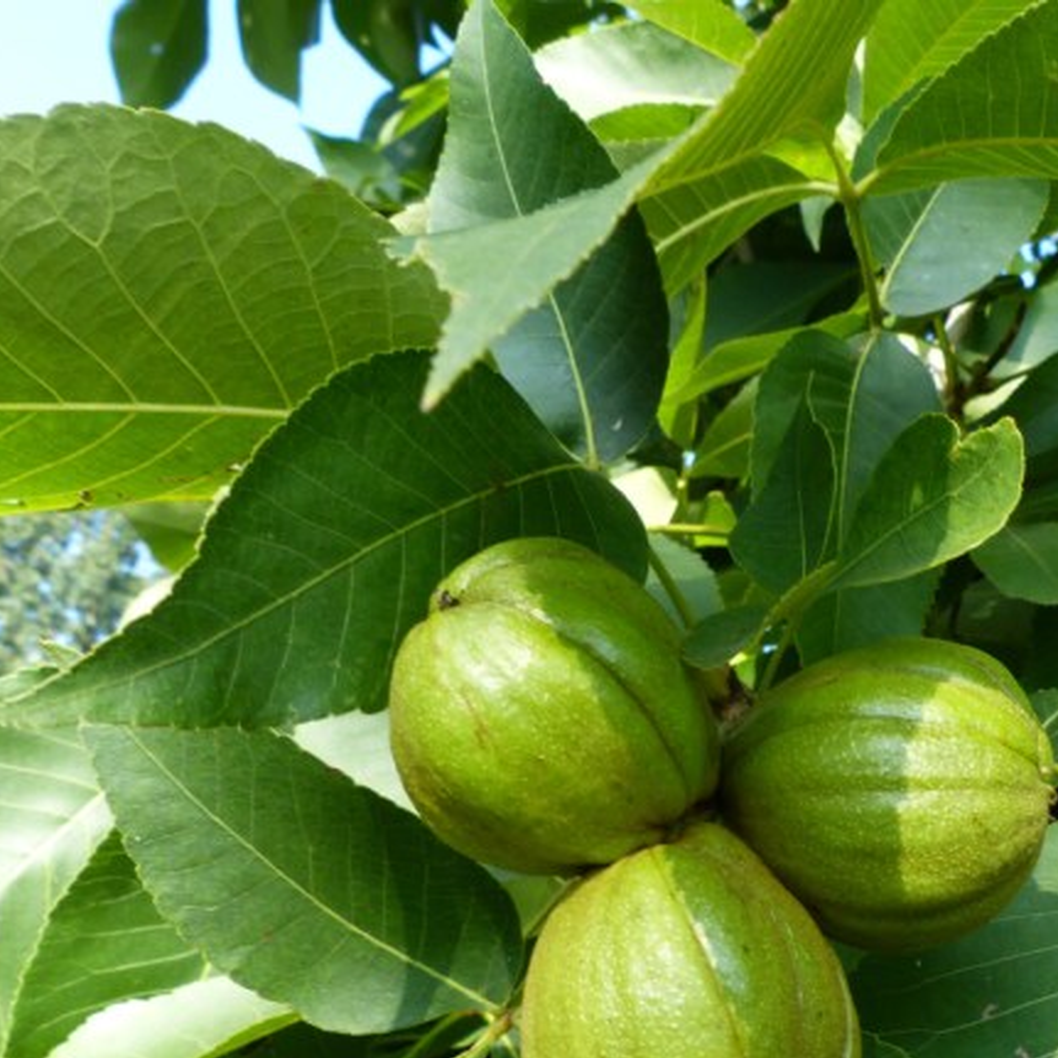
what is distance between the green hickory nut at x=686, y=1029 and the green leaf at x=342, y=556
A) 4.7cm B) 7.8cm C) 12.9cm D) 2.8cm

B) 7.8cm

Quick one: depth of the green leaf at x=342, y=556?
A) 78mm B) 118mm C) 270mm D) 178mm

C) 270mm

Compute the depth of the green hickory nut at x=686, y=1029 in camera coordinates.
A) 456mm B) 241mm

B) 241mm

